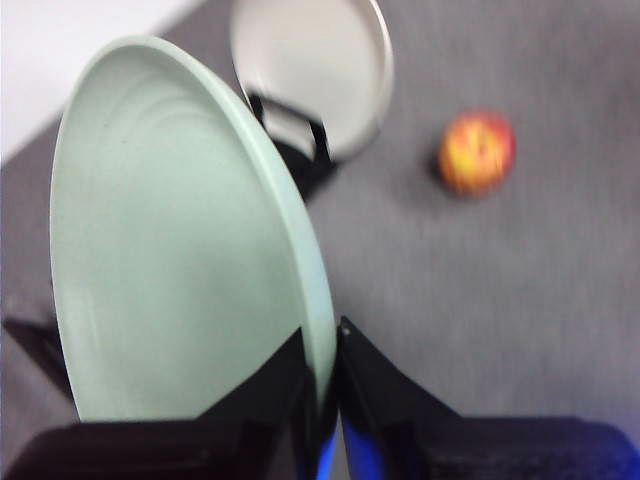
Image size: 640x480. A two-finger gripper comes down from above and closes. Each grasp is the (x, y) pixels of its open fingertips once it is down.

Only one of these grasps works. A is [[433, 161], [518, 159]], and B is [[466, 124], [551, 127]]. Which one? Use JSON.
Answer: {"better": "A", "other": "slips"}

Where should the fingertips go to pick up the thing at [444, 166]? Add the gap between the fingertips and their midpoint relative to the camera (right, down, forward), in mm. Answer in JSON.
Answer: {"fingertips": [[428, 158], [523, 167]], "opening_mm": 89, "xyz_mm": [143, -76, 442]}

